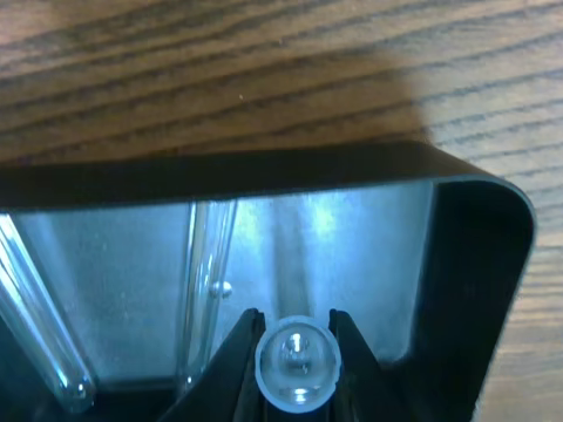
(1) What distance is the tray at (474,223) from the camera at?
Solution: roughly 117 mm
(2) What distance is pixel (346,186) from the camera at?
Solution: roughly 82 mm
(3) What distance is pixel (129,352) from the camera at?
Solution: roughly 170 mm
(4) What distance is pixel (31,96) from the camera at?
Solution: roughly 117 mm
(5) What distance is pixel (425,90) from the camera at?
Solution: roughly 118 mm
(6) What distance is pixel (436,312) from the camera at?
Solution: roughly 147 mm
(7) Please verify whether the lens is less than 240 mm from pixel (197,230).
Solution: yes
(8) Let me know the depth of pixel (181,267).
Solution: roughly 148 mm
